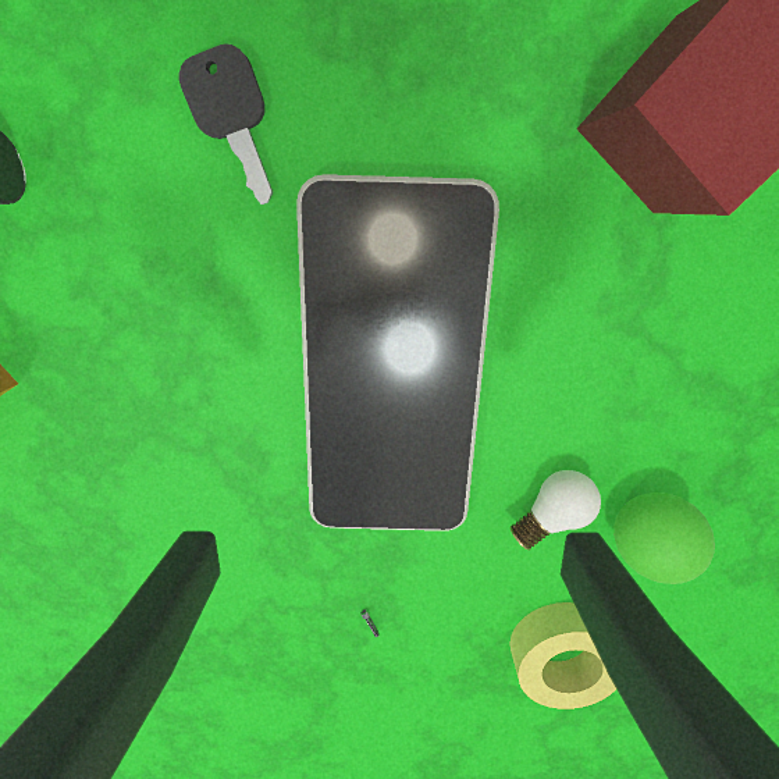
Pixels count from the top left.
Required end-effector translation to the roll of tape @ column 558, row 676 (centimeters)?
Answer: right 9.4, down 16.1, forward 9.5
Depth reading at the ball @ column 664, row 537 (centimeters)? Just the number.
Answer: 19.8
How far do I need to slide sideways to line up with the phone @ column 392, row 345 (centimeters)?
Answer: right 0.1
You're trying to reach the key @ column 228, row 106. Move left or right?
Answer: left
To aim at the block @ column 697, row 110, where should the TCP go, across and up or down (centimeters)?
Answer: right 8.6, up 10.8
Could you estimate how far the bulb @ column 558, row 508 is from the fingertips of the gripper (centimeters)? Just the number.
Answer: 11.5
